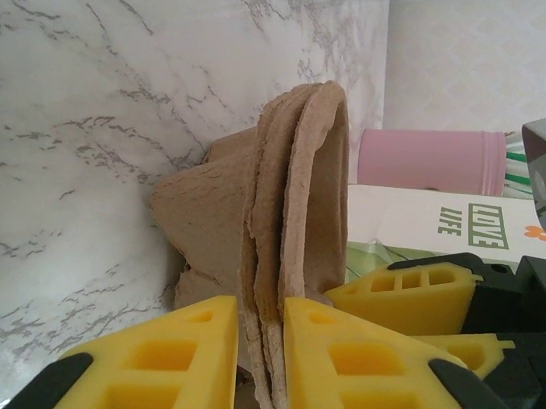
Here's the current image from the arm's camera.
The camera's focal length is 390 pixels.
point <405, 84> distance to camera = 705 millimeters
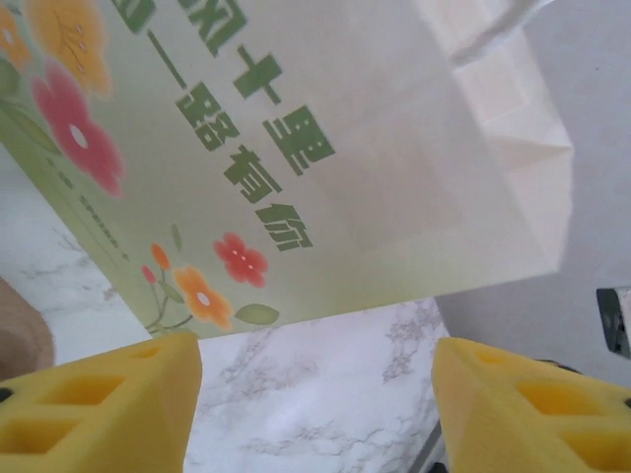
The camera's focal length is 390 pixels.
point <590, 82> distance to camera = 461 millimeters
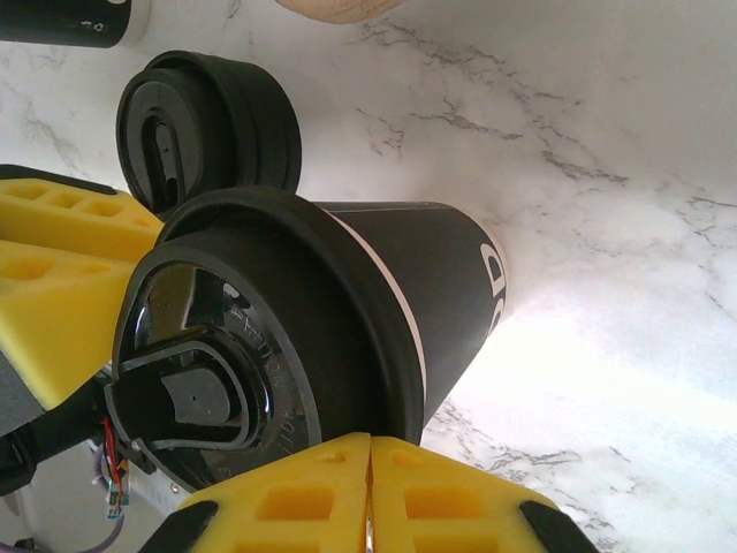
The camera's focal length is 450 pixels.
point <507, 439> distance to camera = 199 millimeters
